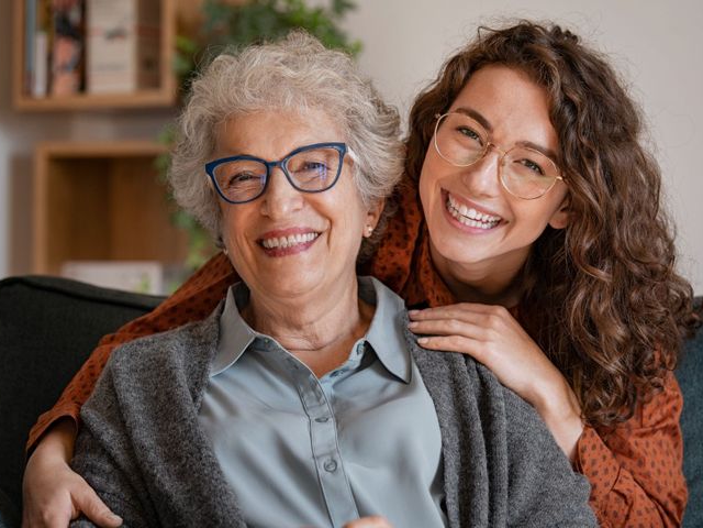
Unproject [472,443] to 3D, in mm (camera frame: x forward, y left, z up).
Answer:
(1460, -185, -274)

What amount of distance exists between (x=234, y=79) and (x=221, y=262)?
43cm

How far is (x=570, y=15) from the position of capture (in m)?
2.89

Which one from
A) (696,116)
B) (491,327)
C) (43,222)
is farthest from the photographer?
(43,222)

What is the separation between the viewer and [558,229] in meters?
1.80

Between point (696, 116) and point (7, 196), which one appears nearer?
point (696, 116)

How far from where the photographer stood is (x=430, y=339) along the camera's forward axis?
157 centimetres

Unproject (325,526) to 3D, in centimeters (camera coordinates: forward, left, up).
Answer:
(143, 4, -39)

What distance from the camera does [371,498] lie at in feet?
4.74

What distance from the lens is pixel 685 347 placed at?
1.78 m

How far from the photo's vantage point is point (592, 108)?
165 cm

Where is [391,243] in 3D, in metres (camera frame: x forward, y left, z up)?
(1.81, -0.08, 0.04)

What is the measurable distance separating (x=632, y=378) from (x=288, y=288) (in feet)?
2.01

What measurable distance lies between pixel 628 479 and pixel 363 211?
630mm

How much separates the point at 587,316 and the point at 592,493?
12.0 inches

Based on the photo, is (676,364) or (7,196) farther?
(7,196)

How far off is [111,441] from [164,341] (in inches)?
7.7

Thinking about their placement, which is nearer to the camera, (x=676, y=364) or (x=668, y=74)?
(x=676, y=364)

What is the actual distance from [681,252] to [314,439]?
1.60m

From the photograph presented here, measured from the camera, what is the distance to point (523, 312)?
1.84 m

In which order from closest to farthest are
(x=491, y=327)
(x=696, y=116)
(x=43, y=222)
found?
(x=491, y=327), (x=696, y=116), (x=43, y=222)

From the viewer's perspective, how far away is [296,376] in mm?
1527

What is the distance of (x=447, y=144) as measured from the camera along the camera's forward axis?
67.5 inches
